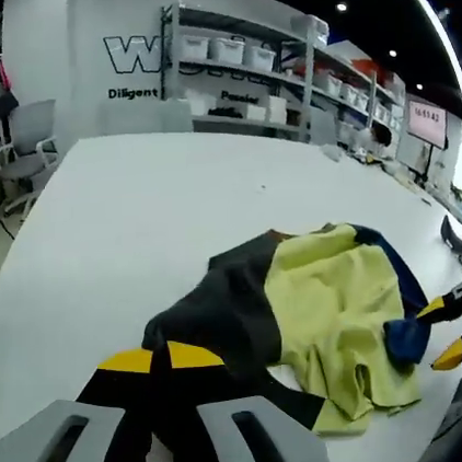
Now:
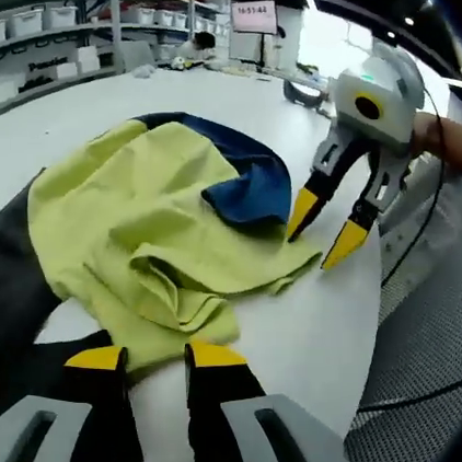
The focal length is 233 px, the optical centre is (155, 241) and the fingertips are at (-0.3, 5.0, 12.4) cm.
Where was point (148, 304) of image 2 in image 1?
[343, 395]
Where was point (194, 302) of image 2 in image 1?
[362, 402]
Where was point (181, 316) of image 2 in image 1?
[355, 410]
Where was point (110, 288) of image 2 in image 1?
[324, 373]
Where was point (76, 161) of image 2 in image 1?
[312, 247]
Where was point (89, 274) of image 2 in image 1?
[315, 355]
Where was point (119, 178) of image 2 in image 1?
[338, 281]
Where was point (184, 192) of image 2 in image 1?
[374, 316]
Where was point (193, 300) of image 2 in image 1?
[362, 401]
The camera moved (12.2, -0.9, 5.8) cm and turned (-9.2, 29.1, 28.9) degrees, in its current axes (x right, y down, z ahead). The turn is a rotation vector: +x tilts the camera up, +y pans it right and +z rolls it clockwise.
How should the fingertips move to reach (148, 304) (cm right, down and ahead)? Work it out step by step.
Match in image 1: (343, 395)
Lens distortion: too large to triangulate
Depth ≈ 14.2 cm
Right of the camera = (x - centre x) * depth / focal length = (148 - 155) * 14.2 / 233 = -0.4 cm
Down from the camera = (y - centre y) * depth / focal length = (304 - 241) * 14.2 / 233 = 3.8 cm
Offset = (right, down, depth) - fingertips = (-0.4, 3.8, 14.2) - (-0.3, 5.0, 12.4) = (-0.1, -1.2, 1.8) cm
Would closing now pinch that exact spot? no
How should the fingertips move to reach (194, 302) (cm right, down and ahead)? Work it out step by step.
Match in image 1: (362, 402)
Lens distortion: too large to triangulate
Depth ≈ 14.8 cm
Right of the camera = (x - centre x) * depth / focal length = (194 - 155) * 14.8 / 233 = 2.5 cm
Down from the camera = (y - centre y) * depth / focal length = (302 - 241) * 14.8 / 233 = 3.9 cm
Offset = (right, down, depth) - fingertips = (2.5, 3.9, 14.8) - (-0.3, 5.0, 12.4) = (2.8, -1.1, 2.4) cm
Would closing now pinch that exact spot? no
